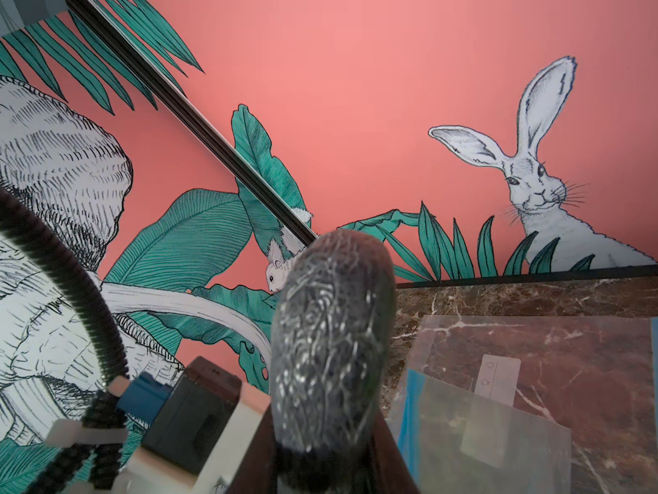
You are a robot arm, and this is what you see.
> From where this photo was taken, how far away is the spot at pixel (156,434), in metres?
The distance between the lens and the spot at pixel (156,434) is 0.094 metres.
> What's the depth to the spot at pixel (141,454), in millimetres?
Seen from the camera, the spot at pixel (141,454) lies at a depth of 94 millimetres.
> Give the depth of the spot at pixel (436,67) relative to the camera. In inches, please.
The spot at pixel (436,67) appears at a camera distance of 14.4 inches.
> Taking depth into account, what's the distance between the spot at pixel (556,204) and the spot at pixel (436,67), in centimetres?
The straight-line distance between the spot at pixel (556,204) and the spot at pixel (436,67) is 24.5 centimetres.
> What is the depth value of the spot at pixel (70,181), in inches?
The camera sees the spot at pixel (70,181) at a depth of 21.2 inches.
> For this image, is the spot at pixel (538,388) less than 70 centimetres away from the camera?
Yes
